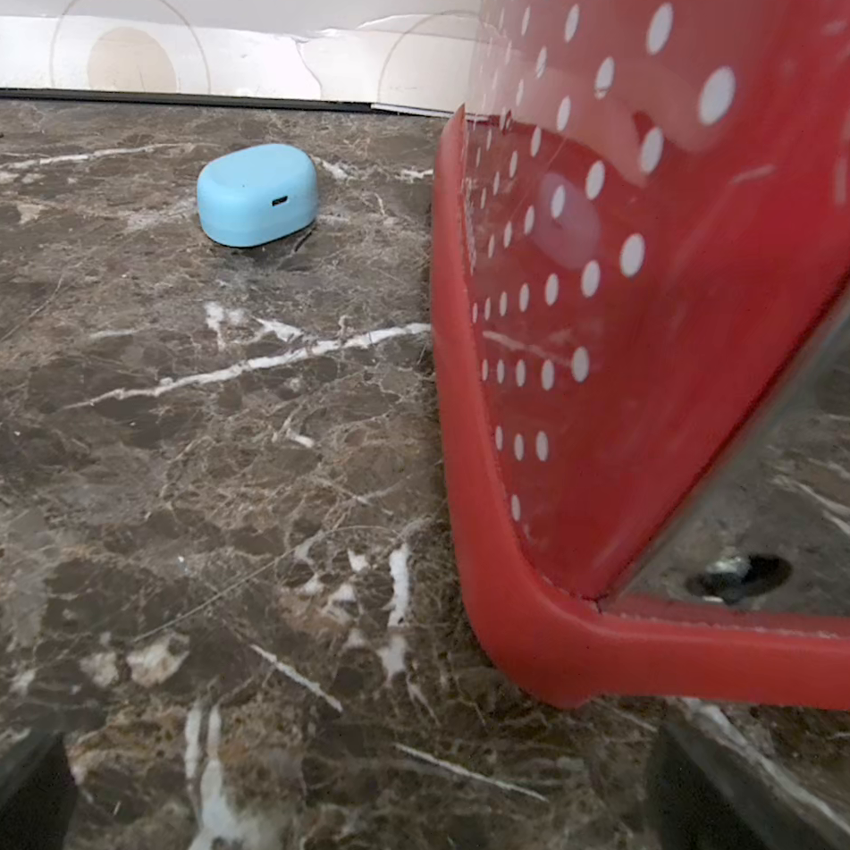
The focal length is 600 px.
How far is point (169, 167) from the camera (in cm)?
32.3
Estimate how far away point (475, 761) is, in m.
0.158
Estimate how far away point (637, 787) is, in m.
0.157
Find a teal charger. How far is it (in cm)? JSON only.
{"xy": [257, 201], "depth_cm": 26.9}
